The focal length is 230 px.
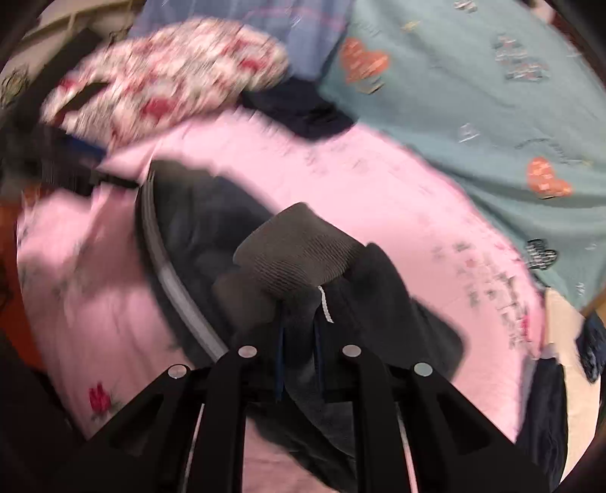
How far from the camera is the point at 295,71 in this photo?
22.16 inches

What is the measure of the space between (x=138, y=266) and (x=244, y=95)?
49.4 centimetres

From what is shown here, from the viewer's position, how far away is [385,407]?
0.049 meters

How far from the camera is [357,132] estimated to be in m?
0.548

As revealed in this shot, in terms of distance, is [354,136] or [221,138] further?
[354,136]

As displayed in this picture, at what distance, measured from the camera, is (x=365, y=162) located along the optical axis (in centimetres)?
48.3

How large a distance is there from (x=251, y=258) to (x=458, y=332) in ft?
1.059

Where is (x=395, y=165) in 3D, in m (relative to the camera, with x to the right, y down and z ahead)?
(0.234, -0.201, 0.506)

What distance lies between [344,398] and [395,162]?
1.844ft

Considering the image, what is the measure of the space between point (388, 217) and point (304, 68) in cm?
53.5

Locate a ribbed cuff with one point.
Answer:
(295,254)

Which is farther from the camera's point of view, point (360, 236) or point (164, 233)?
point (360, 236)

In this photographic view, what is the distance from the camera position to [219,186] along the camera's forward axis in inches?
10.22

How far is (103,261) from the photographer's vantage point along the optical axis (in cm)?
19.8

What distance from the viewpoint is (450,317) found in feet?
0.939

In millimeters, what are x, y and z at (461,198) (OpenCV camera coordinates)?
(410, -125, 477)

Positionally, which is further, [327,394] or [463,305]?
[463,305]

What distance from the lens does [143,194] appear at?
198mm
